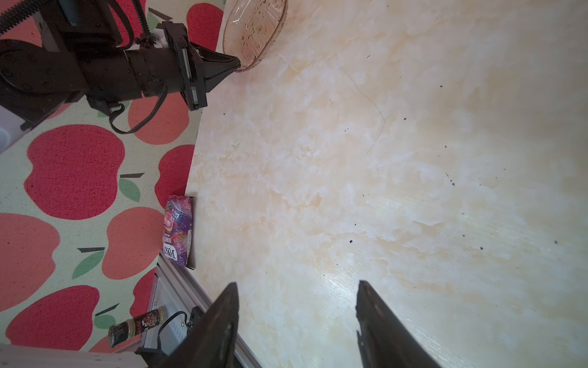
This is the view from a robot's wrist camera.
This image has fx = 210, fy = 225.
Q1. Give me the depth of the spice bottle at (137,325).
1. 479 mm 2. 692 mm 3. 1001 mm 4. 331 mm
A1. 1. 479 mm

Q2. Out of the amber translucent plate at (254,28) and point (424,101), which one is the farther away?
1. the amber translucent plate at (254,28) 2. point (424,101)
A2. 1. the amber translucent plate at (254,28)

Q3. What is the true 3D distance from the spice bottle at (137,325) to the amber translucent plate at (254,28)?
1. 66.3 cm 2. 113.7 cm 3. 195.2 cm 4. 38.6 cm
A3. 1. 66.3 cm

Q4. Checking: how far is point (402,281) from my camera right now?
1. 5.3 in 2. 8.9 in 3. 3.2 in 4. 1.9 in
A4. 2. 8.9 in

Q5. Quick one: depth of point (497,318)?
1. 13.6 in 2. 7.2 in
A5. 2. 7.2 in

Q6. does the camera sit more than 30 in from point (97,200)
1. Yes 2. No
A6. 2. No

